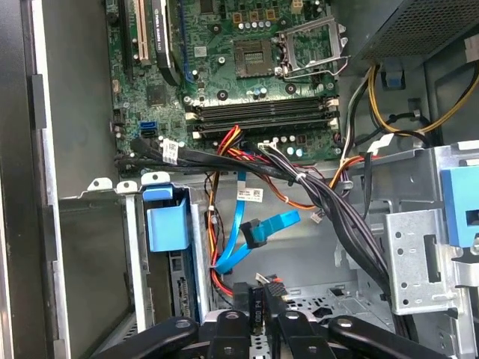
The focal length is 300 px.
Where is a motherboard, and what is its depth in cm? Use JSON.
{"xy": [202, 67], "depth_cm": 32.6}
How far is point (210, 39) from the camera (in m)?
0.327
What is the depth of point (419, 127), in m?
0.331
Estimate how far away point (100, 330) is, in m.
0.240
